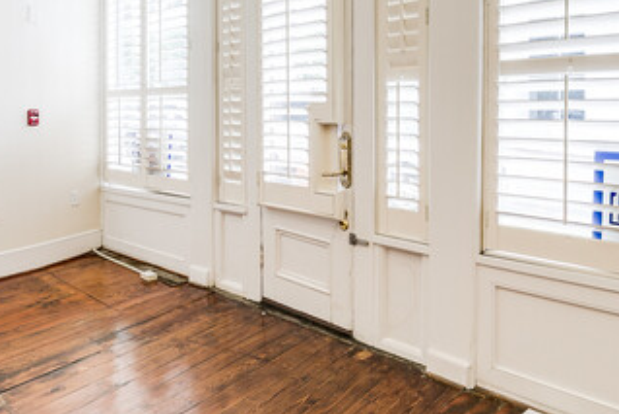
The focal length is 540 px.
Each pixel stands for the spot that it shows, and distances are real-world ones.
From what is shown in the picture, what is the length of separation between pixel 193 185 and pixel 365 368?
1707 millimetres

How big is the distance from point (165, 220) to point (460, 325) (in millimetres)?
2329

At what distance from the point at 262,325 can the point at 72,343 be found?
1.01 metres

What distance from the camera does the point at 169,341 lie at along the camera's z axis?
9.39ft

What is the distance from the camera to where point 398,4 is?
241 cm

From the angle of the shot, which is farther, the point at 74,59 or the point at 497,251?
the point at 74,59

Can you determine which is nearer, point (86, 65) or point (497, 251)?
point (497, 251)

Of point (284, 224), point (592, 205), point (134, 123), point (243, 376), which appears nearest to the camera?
point (592, 205)

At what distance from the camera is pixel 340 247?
2.86 metres

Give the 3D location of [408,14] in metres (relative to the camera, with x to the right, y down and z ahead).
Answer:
(0.44, -0.88, 2.38)

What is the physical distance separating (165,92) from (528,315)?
2.77 metres

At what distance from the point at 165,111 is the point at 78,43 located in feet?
3.64

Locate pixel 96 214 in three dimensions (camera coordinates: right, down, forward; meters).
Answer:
(-1.84, 0.05, 4.51)

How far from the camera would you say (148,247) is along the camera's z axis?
162 inches

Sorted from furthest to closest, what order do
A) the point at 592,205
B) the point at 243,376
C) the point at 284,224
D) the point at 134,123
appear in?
the point at 134,123 → the point at 284,224 → the point at 243,376 → the point at 592,205

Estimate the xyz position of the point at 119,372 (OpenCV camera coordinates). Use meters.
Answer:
(-0.90, 0.76, 2.55)

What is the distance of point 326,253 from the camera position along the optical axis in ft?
9.65

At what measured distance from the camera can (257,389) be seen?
2407 mm

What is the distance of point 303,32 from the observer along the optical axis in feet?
9.09

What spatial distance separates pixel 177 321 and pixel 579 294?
6.73 ft

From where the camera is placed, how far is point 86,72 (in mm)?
4270

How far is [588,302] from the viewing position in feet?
6.79

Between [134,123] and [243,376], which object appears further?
[134,123]
